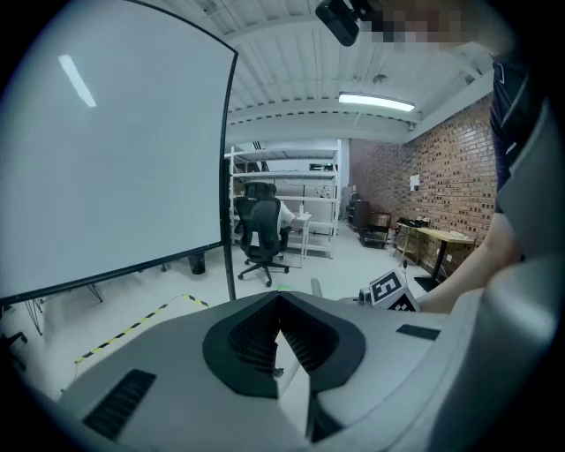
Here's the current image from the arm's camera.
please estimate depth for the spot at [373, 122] It's about 2125 mm away.
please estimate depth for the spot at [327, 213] It's about 3686 mm away.
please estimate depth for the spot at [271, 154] It's about 2499 mm away.
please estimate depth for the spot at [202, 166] It's about 390 mm away.
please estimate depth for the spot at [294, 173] It's about 2257 mm away.
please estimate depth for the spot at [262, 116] It's about 2489 mm away.
